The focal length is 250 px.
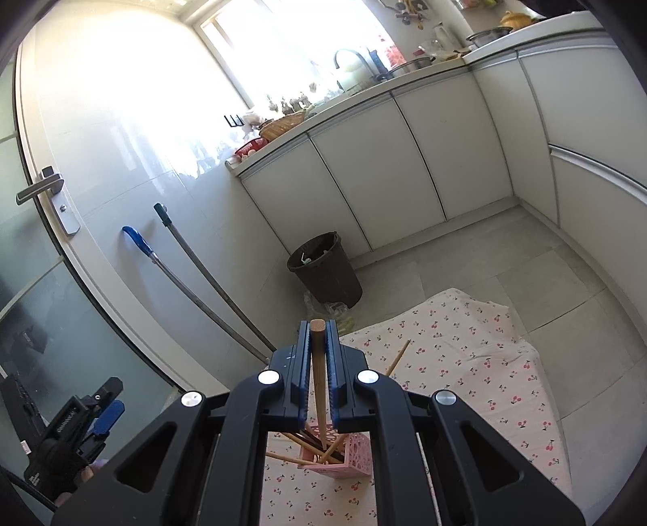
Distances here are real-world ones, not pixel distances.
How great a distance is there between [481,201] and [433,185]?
0.881ft

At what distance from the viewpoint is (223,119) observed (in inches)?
45.91

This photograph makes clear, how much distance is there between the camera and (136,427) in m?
0.306

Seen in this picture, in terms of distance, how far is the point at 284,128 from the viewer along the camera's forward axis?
3.426 ft

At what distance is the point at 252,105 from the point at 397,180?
122.9 cm

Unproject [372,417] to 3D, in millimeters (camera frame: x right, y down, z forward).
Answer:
(16, 45, 63)

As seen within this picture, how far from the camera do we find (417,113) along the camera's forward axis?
82.8 cm

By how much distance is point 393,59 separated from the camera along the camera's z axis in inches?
42.54

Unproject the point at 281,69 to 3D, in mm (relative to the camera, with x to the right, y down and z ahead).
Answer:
(-260, -1359, 1300)

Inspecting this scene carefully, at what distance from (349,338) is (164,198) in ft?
2.364

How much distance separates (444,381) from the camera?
351 millimetres

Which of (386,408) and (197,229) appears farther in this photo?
(197,229)

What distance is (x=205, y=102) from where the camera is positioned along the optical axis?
104.2cm

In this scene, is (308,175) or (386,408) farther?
(308,175)

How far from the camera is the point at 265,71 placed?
132.5 cm

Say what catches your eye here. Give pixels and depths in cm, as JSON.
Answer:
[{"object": "pink holder", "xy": [348, 457], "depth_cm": 24.9}, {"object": "dark waste bin", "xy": [324, 267], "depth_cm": 98.6}]

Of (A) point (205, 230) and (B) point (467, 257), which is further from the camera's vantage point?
(B) point (467, 257)

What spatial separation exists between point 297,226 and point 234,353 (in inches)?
27.29
